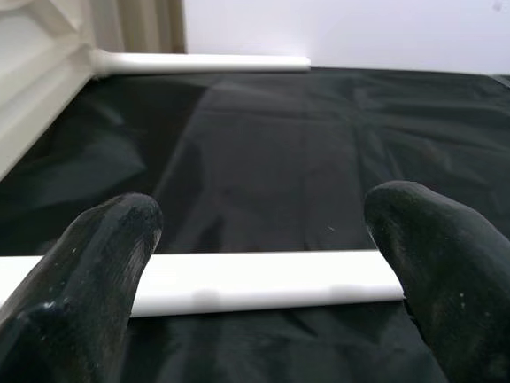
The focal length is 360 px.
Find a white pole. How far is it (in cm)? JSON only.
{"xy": [107, 63], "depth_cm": 52.4}
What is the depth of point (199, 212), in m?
0.307
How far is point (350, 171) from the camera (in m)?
0.372
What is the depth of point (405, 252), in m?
0.084
